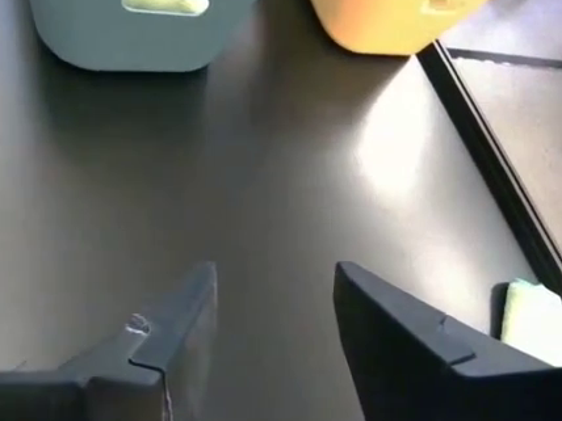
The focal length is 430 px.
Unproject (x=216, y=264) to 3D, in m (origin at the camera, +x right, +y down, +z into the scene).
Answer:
(-0.049, 0.040, 0.319)

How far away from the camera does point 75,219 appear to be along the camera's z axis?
28.7 centimetres

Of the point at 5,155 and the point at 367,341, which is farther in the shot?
the point at 5,155

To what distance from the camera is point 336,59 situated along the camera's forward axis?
0.49 meters

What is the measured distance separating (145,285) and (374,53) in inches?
15.17

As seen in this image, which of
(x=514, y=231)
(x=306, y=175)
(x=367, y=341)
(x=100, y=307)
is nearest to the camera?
(x=367, y=341)

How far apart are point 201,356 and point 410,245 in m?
0.36

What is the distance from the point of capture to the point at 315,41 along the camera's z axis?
49.0cm

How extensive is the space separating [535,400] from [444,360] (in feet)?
0.05

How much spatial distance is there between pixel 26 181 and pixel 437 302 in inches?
13.98

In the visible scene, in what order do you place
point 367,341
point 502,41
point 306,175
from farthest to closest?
point 502,41 > point 306,175 > point 367,341

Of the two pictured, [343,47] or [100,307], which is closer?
[100,307]

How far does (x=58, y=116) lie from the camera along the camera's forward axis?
31.3 cm

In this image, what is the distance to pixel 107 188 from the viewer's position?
0.31m

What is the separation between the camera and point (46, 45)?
33.5cm

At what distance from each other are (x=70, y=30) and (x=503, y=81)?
2605 millimetres

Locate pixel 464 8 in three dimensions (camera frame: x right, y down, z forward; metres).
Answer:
(0.194, -0.216, 0.473)

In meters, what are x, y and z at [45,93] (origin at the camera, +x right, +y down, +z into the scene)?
(-0.183, -0.091, 0.317)

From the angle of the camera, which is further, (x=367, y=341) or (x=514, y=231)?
(x=514, y=231)

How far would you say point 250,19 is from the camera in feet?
1.50

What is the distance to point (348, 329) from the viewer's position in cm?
9.7

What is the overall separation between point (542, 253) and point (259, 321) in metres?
0.35

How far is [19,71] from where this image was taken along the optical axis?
315 millimetres
